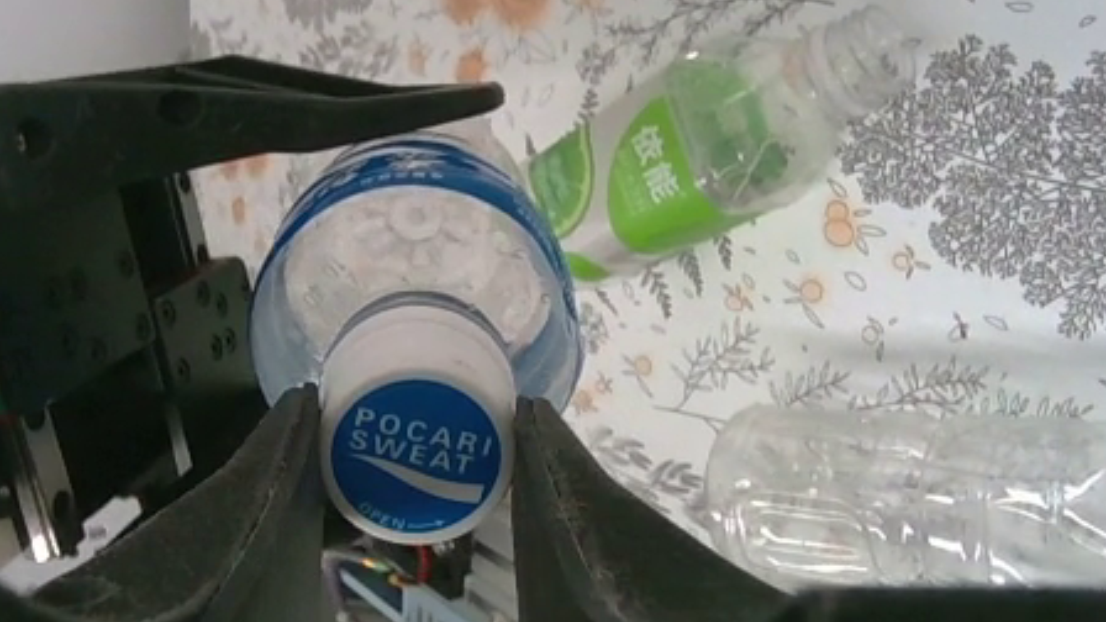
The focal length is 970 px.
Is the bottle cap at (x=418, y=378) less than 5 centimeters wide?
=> Yes
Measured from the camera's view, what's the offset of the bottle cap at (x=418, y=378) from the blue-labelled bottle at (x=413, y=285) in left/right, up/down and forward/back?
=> Right by 0.1 centimeters, down by 1.3 centimeters and back by 3.2 centimeters
